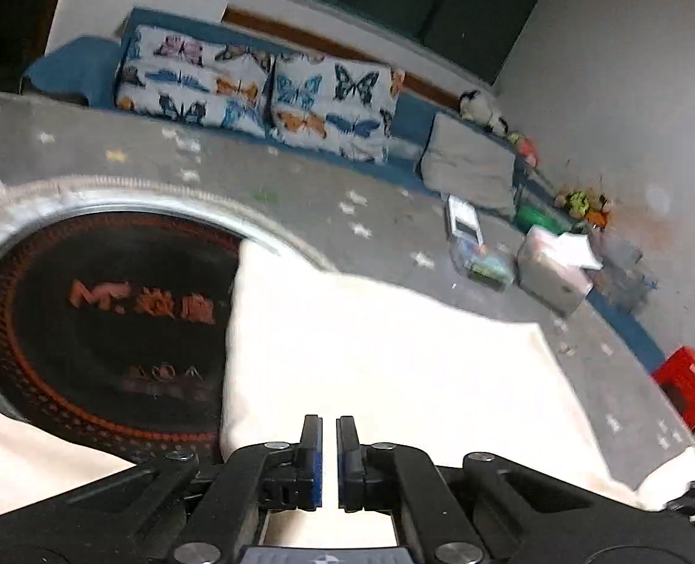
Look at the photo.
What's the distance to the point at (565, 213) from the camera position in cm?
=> 232 centimetres
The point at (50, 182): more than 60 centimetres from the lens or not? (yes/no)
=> No
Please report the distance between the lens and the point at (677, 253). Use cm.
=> 183 centimetres
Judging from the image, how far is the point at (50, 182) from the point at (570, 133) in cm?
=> 290 centimetres
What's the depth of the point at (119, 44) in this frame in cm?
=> 144 centimetres
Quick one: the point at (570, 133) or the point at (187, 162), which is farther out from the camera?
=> The point at (570, 133)
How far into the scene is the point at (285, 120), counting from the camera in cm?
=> 181 centimetres
